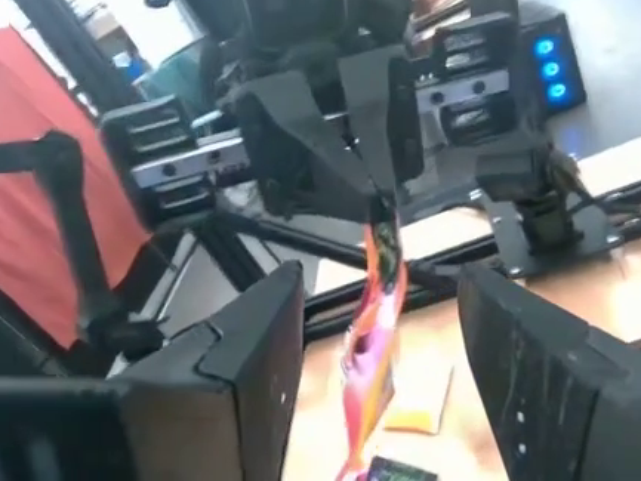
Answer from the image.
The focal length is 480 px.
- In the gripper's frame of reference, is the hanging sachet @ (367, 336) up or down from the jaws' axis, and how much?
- down by 3.1 cm
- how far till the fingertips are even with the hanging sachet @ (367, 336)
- 2.8 cm
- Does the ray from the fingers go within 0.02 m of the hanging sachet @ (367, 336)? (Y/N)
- N
